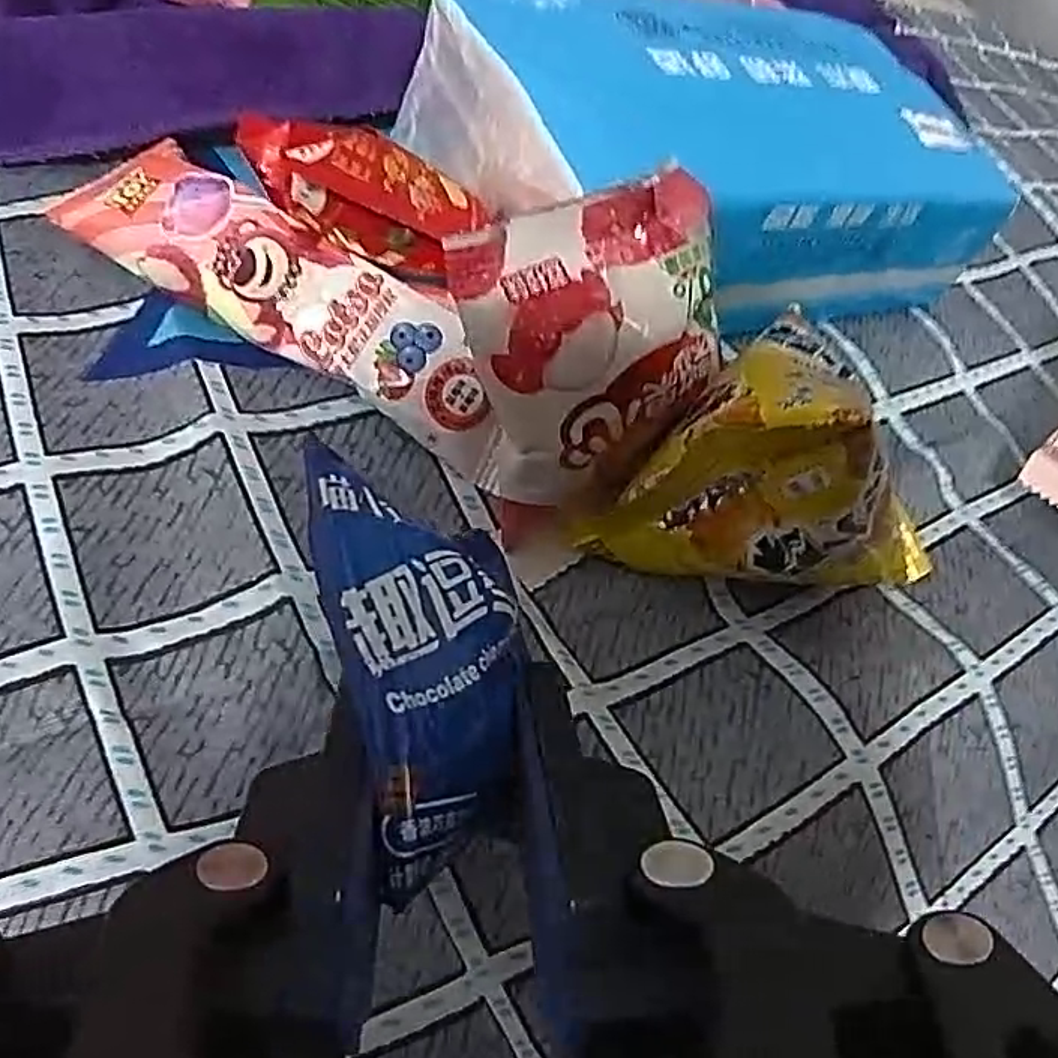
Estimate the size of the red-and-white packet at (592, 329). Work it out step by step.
Real size ≈ 5.4 cm
Endpoints: (572, 201), (616, 484)
Size in the image = √((616 - 572)² + (484 - 201)²) = 286 px
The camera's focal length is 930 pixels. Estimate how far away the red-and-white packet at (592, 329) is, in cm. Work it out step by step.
Distance = focal length × real size / size in the image = 930 × 5.4 / 286 = 17.6 cm
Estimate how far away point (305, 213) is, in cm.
18.3
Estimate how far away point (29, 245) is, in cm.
20.2
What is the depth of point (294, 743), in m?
0.15
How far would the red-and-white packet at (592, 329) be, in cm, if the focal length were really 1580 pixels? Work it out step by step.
Distance = focal length × real size / size in the image = 1580 × 5.4 / 286 = 29.8 cm
